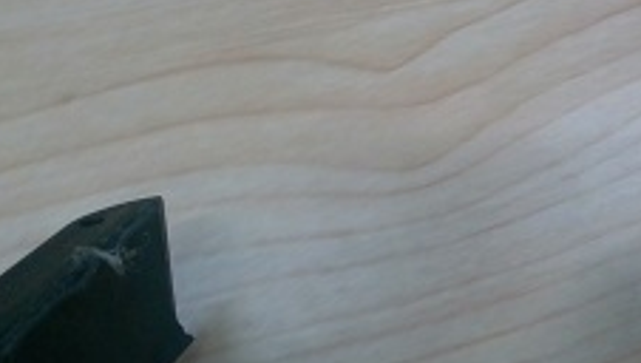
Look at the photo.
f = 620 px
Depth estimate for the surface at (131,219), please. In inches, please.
Approximately 3.4 in.
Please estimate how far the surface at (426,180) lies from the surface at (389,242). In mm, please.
Approximately 15 mm.
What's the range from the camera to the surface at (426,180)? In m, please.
Approximately 0.118 m.
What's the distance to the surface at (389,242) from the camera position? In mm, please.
Approximately 112 mm.
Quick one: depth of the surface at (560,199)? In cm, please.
Approximately 11.2 cm.
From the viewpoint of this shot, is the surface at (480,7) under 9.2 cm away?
No.
